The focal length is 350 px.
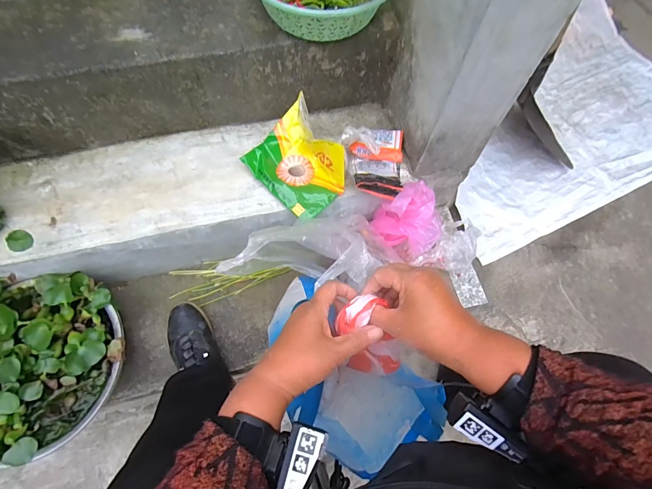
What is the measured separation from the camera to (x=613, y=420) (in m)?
0.26

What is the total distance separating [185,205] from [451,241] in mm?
598

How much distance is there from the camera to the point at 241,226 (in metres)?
0.77

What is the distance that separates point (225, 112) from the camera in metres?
0.79

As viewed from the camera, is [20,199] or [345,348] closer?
[345,348]

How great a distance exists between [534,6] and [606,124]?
103.6 centimetres

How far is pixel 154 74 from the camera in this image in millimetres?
675

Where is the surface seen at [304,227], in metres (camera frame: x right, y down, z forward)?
(-0.039, -0.030, 0.634)

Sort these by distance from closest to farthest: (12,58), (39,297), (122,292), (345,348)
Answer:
(345,348) → (12,58) → (39,297) → (122,292)

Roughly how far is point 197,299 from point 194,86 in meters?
0.47

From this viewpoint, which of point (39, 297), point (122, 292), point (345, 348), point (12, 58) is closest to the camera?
point (345, 348)

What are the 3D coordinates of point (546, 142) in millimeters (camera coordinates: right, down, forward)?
(630, -293, 989)

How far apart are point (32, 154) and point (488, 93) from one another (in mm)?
947

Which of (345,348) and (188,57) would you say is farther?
(188,57)

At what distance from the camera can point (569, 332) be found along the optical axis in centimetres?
95.9

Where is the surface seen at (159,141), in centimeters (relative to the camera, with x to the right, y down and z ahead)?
(-38.7, -24.0, 80.5)

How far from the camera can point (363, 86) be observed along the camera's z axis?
834 millimetres

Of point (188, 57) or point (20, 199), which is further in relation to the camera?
point (20, 199)

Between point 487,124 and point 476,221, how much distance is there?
1.394ft

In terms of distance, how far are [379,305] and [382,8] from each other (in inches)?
26.05

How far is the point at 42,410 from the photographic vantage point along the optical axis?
0.64 meters

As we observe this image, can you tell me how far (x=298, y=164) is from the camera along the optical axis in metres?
0.78

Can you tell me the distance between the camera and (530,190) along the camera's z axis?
43.73 inches
